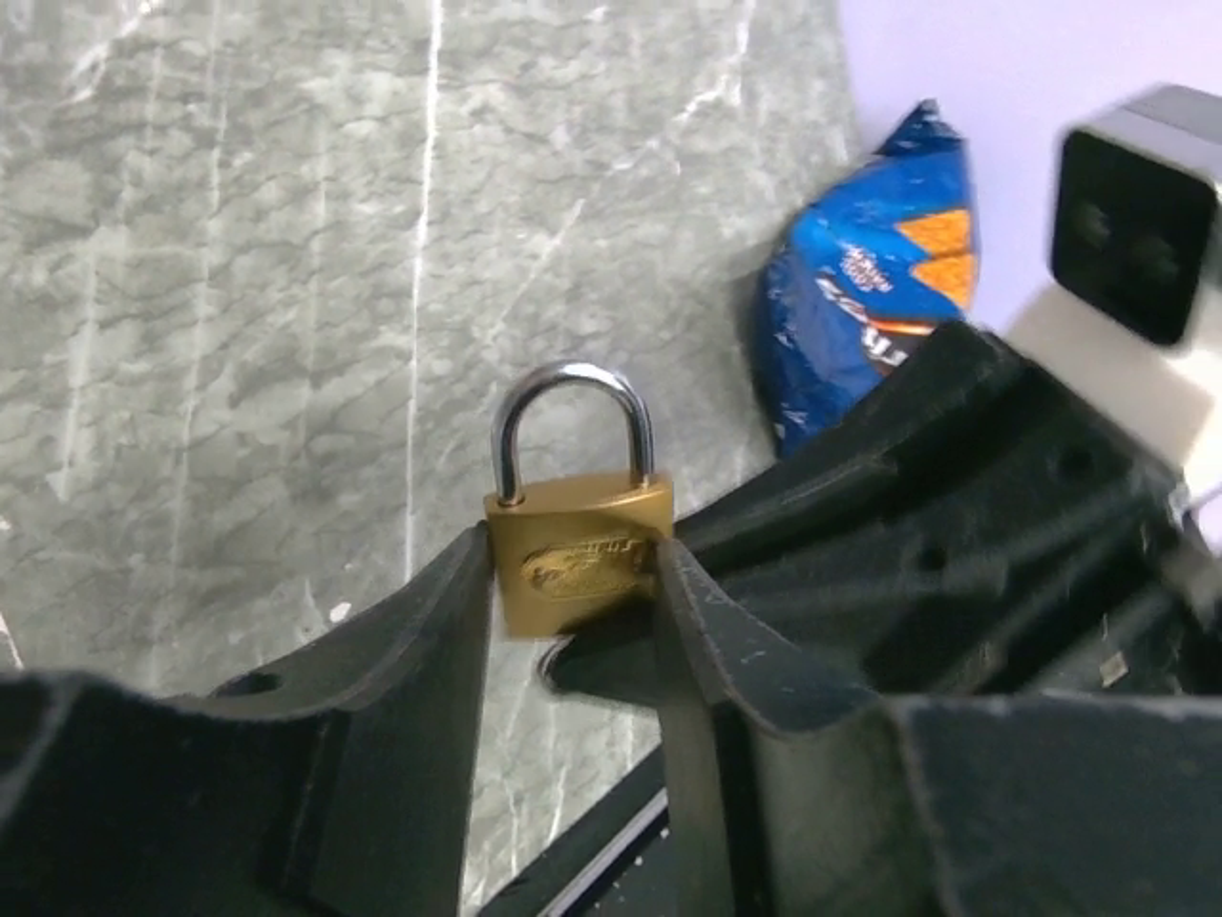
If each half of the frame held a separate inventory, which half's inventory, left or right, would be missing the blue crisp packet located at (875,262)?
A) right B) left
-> B
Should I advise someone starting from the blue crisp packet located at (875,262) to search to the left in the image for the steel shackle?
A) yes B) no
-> A
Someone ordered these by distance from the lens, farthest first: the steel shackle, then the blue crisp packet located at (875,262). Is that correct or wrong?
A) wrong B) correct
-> A
